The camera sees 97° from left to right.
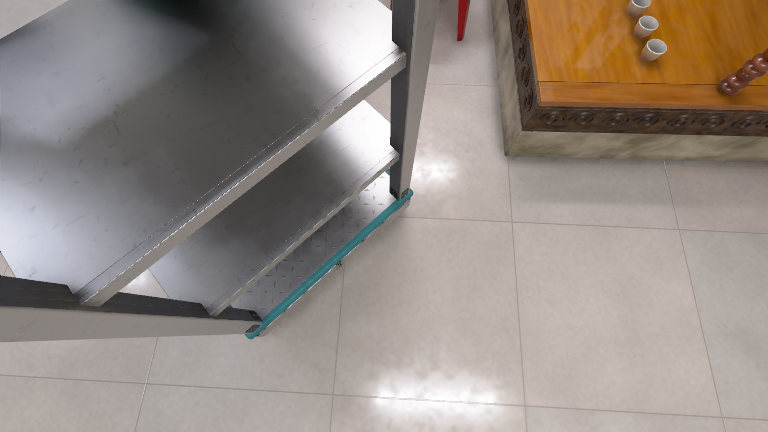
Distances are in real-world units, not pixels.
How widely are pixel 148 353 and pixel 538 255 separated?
1.132 metres

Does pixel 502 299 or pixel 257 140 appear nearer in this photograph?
pixel 257 140

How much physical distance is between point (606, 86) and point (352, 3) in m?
0.712

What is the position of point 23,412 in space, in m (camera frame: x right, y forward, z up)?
(-0.940, 0.888, -0.512)

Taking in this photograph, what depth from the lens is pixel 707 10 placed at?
36.24 inches

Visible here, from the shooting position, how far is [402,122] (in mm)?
572

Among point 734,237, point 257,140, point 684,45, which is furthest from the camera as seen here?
point 734,237

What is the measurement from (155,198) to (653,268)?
1.217m

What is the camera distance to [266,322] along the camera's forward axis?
0.823 m

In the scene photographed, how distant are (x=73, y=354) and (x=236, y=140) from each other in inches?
38.75

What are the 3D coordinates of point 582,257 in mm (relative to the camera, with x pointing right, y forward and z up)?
(585, 1004, -122)

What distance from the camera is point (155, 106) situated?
408 millimetres

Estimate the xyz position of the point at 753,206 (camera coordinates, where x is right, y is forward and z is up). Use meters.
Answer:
(1.137, 1.049, 0.029)

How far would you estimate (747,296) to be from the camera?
964 millimetres

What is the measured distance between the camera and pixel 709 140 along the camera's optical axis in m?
0.982

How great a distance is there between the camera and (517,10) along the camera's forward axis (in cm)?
101.8

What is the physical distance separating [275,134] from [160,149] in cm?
13.1

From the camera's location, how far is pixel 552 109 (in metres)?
0.873

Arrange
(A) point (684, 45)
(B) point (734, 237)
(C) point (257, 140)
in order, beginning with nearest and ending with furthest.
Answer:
(C) point (257, 140) → (A) point (684, 45) → (B) point (734, 237)

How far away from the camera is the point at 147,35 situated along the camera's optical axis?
44.3 centimetres

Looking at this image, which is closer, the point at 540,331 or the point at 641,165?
the point at 540,331

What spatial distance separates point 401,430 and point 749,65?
1.184 metres
